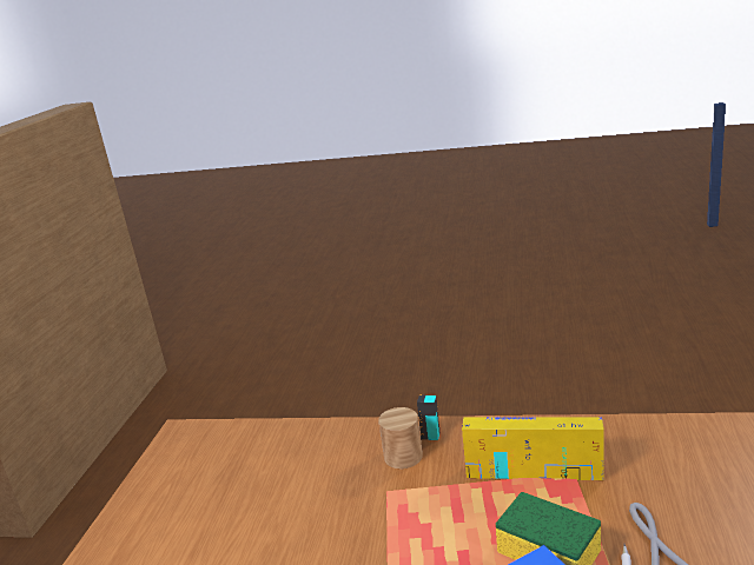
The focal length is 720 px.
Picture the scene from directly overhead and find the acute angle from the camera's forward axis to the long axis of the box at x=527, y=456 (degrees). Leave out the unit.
76

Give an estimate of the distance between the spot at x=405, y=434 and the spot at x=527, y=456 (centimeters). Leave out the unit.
14.2

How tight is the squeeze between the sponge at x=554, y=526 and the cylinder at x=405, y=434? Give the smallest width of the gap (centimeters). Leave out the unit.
15.7

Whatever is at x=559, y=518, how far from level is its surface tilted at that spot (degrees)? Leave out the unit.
0

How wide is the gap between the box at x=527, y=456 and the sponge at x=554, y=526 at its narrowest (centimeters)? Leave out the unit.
6.8

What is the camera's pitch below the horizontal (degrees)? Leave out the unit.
23

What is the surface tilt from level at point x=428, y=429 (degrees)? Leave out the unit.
90

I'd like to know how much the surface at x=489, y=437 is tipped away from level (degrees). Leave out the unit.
90

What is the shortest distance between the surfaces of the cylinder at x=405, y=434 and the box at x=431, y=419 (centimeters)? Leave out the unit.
1.5

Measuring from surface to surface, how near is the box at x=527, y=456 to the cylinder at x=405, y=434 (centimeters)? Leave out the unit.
5.8

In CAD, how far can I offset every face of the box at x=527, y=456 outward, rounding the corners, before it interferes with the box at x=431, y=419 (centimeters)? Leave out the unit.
6.3

